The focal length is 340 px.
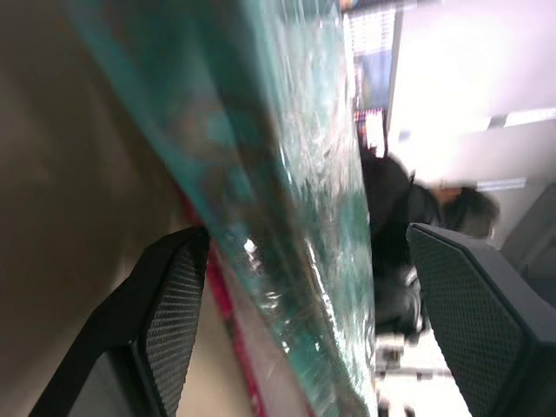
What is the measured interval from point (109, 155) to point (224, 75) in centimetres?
3.8

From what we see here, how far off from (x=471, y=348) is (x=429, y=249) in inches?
1.12

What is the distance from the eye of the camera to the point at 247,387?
0.17 meters

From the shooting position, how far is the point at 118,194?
8.6 cm

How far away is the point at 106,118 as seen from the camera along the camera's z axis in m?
0.08

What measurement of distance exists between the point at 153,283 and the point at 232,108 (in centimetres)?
3.9

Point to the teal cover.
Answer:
[295, 200]

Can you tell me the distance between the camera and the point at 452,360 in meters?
0.08

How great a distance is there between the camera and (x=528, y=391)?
0.06 metres

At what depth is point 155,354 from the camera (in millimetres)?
63

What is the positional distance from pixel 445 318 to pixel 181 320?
0.209 feet

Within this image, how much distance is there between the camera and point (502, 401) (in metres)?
0.06

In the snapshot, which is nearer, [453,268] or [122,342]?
[122,342]

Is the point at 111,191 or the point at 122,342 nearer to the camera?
the point at 122,342

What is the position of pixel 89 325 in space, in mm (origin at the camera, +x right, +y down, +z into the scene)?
(-34, 21, 62)

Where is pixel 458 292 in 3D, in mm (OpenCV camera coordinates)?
(41, 19, 77)

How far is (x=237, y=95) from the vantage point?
69 mm
